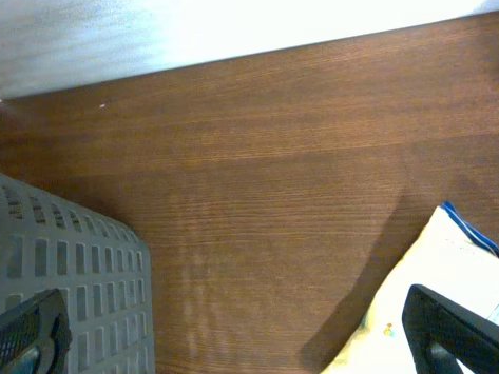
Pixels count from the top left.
required lateral move for the grey slotted basket seen at x=61, y=248:
left
the grey slotted basket seen at x=61, y=248 forward offset from the jaw tips along the gripper's pointing direction:
0.160 m
